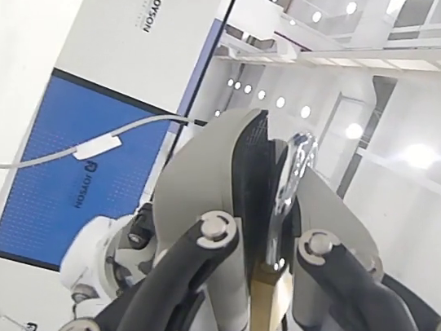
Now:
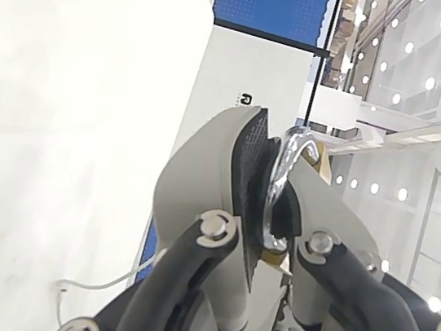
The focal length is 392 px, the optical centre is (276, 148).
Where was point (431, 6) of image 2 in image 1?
out of view
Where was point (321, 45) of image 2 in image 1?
out of view
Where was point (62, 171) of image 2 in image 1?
out of view
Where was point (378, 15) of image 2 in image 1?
out of view
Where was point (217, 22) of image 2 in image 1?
out of view
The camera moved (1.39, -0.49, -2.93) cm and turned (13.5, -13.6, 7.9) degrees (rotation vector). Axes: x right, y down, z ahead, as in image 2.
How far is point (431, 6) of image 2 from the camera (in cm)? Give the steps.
In image 1: out of view, so can't triangulate
Estimated depth ~ 804.0 cm
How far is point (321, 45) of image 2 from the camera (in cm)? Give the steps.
In image 1: out of view, so can't triangulate
Estimated depth ~ 324.5 cm
